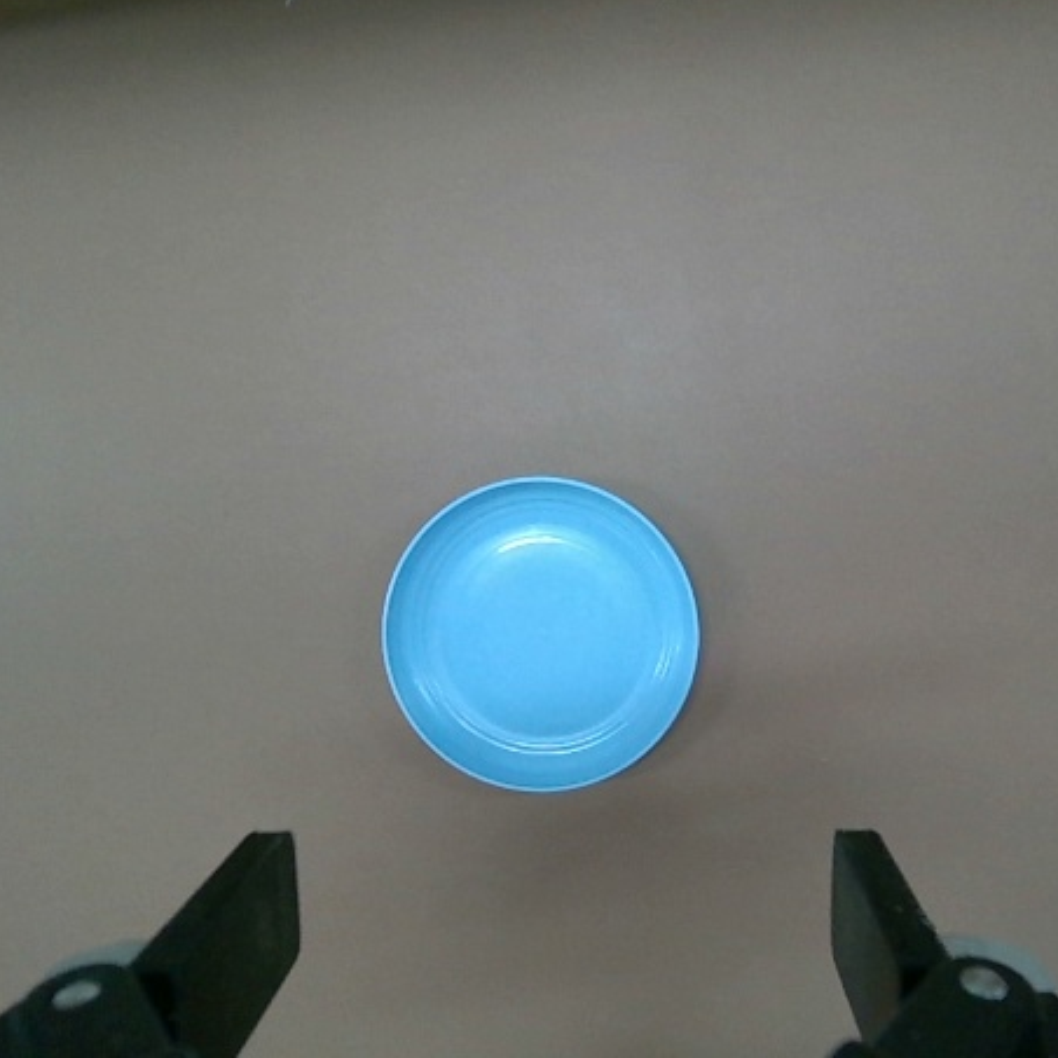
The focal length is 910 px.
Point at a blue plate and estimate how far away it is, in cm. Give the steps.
Position in the image: (541, 630)
Edges: (382, 634), (698, 634)
Size in pixels = 698 - 382 = 316 px
True size ≈ 19.8 cm
Depth = focal length * true size / size in pixels = 910 * 19.8 / 316 = 57.0 cm
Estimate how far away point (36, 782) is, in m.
0.599
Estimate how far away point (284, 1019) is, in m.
0.600
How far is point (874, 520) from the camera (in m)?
0.583
